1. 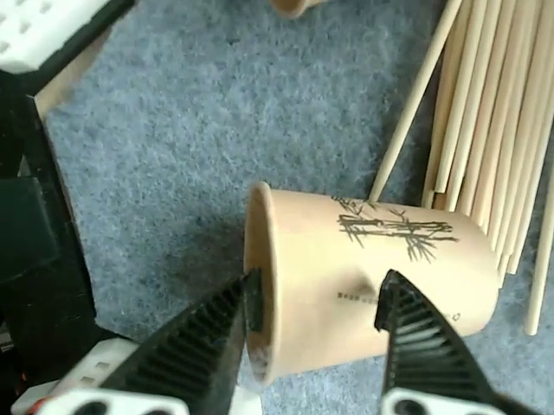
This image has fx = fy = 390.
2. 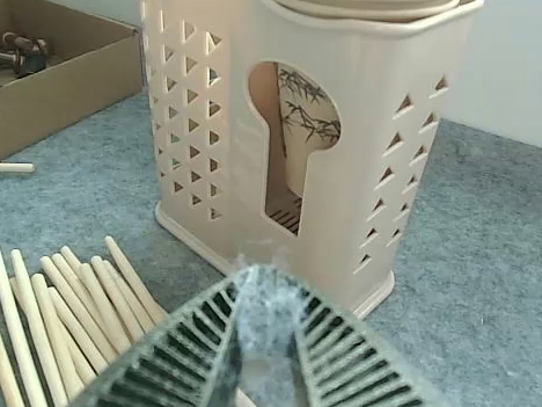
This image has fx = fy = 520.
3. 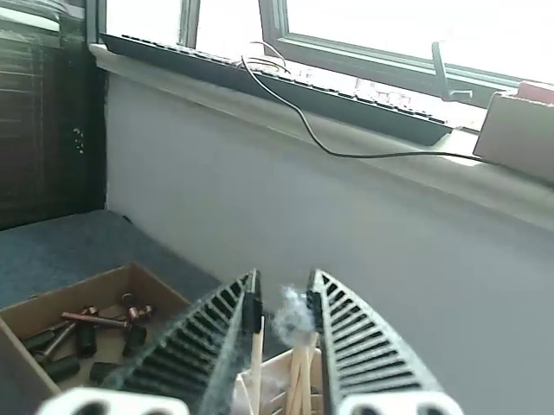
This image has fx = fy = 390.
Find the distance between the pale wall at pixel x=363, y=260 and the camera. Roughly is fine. roughly 430 millimetres
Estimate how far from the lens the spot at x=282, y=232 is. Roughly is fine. roughly 486 millimetres
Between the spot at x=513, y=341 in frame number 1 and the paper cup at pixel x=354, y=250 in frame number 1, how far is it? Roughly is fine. roughly 133 millimetres
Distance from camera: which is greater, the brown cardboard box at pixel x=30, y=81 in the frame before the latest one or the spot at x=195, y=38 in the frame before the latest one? the brown cardboard box at pixel x=30, y=81 in the frame before the latest one
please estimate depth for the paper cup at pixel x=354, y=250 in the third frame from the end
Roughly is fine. roughly 134 millimetres
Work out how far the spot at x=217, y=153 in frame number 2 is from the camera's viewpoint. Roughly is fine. roughly 249 millimetres
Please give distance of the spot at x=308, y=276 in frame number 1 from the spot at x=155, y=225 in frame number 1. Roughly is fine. roughly 86 millimetres
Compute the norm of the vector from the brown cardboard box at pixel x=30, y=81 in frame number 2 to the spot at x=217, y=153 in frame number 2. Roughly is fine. roughly 175 millimetres
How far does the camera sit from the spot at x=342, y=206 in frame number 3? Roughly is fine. roughly 430 millimetres
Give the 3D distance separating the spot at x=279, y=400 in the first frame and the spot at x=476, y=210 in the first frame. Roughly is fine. roughly 134 millimetres
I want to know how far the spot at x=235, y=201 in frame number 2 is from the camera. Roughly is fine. roughly 255 millimetres
